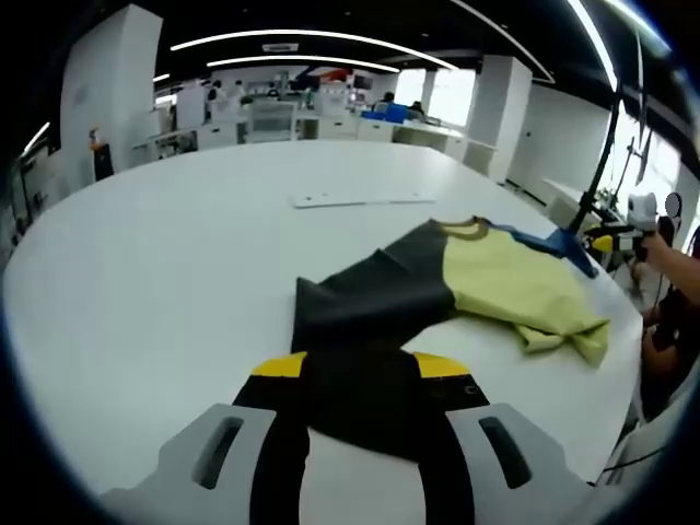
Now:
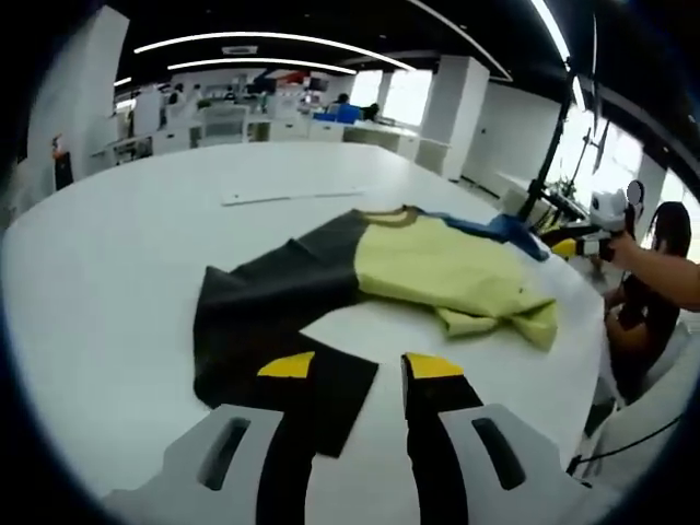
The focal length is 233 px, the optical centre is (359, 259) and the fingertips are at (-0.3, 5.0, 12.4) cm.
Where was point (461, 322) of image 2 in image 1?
[536, 340]
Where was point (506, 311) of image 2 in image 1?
[571, 330]
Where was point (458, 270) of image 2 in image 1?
[533, 288]
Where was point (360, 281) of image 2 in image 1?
[456, 298]
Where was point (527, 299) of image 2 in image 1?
[588, 319]
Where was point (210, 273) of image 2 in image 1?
[302, 286]
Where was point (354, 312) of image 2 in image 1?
[446, 328]
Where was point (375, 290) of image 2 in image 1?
[465, 306]
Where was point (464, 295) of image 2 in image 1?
[540, 314]
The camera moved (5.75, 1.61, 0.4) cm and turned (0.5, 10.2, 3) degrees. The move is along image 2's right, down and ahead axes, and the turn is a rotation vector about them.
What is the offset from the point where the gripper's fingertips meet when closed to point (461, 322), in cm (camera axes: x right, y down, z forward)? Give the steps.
In image 1: (536, 340)
Lens distortion: too large to triangulate
Depth ~ 20.8 cm
Right of the camera ~ 10.1 cm
Down from the camera ~ 6.3 cm
Offset = (right, down, depth) - fingertips = (10.1, 6.3, 20.8) - (-0.3, 5.0, 12.4) = (10.4, 1.3, 8.4) cm
Between the fingers? no
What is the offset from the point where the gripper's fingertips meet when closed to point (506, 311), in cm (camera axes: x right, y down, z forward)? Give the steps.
In image 1: (571, 330)
Lens distortion: too large to triangulate
Depth ~ 22.0 cm
Right of the camera ~ 16.7 cm
Down from the camera ~ 5.9 cm
Offset = (right, down, depth) - fingertips = (16.7, 5.9, 22.0) - (-0.3, 5.0, 12.4) = (17.0, 0.9, 9.6) cm
Between the fingers? no
